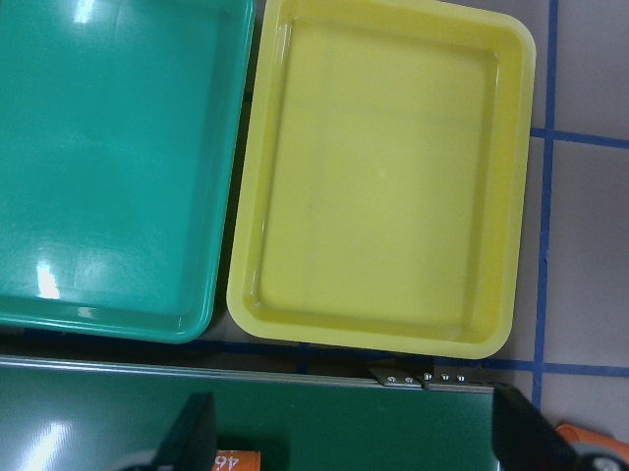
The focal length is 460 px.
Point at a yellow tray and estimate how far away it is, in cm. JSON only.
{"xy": [376, 240], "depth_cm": 44.2}
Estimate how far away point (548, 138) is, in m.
0.469
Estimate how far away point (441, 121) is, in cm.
45.6
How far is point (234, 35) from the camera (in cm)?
42.9
